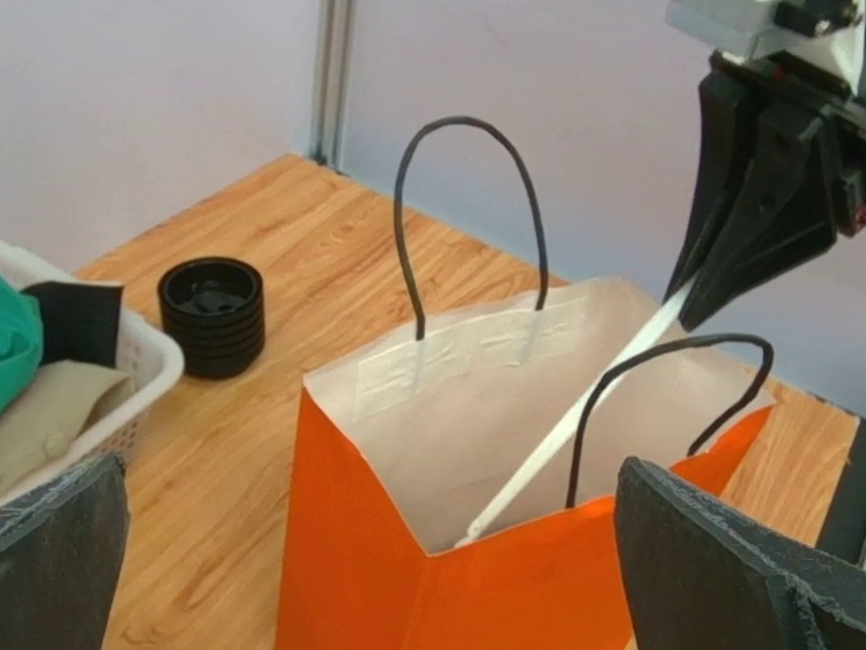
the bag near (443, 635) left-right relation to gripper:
Right
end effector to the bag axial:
3.2 inches
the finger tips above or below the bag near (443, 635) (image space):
Above
